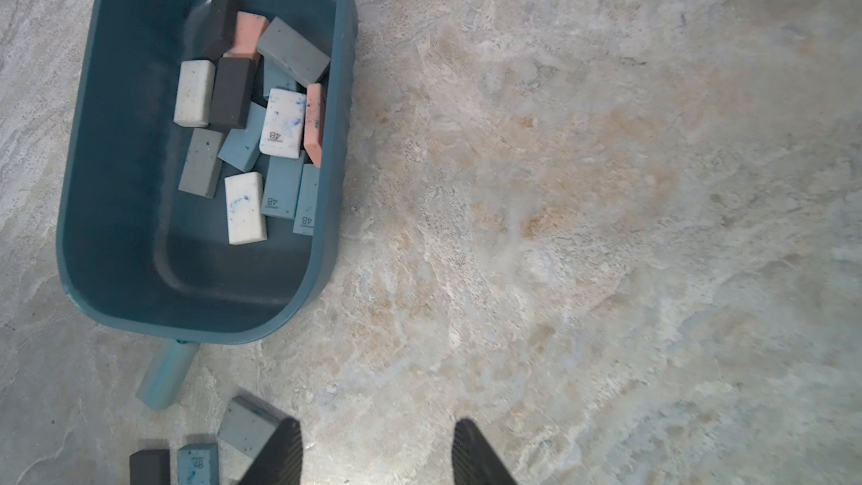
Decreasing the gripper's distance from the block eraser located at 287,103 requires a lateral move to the left.
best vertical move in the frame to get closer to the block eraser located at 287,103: up
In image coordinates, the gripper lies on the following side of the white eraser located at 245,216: right.
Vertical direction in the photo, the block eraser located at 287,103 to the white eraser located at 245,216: down.
